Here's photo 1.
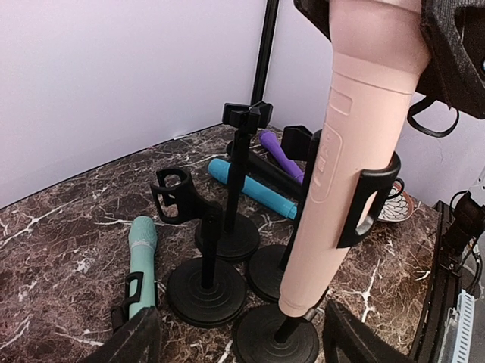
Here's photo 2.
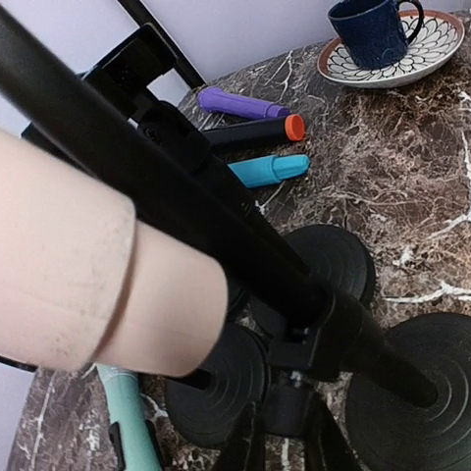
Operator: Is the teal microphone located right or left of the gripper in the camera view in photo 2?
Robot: left
